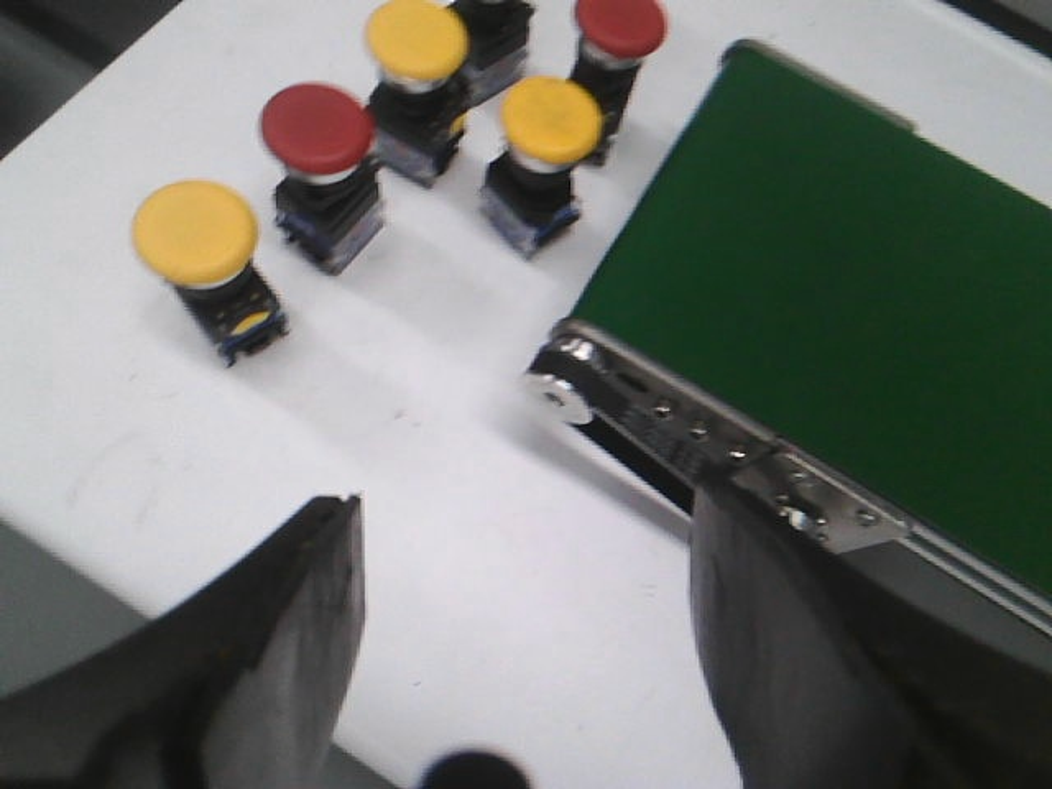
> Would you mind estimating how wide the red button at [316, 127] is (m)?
I'd put it at 0.038 m.
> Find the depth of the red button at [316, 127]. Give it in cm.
Roughly 28.1 cm from the viewpoint.
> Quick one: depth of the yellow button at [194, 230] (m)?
Approximately 0.258 m.
